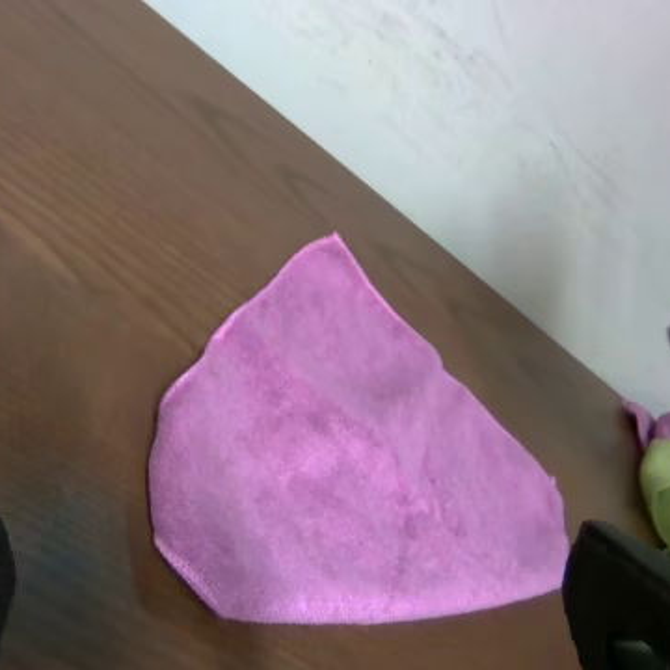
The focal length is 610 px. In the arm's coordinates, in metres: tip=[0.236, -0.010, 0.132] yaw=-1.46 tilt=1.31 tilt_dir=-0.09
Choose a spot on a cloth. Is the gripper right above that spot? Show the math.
Cloth: pixel (356, 505)
Where the gripper would land: below the image
Offset right in the image ≈ 0.159 m
Offset up in the image ≈ 0.125 m
Image right, in the arm's axes = (cos(yaw), sin(yaw)) = (cos(-1.46), sin(-1.46)) = (0.111, -0.994)
Image up, in the arm's axes = (-sin(yaw), cos(yaw)) = (0.994, 0.111)
Move = offset right * image right + offset up * image up = 0.159 * (0.111, -0.994) + 0.125 * (0.994, 0.111) = (0.142, -0.144) m
New position = tip + move = (0.236, -0.010) + (0.142, -0.144) = (0.378, -0.154) m
Distance to move = sqrt(0.142^2 + (-0.144)^2) = 0.202 m
Lined up (within 0.02 m)? 0.202 >= 0.02, so no
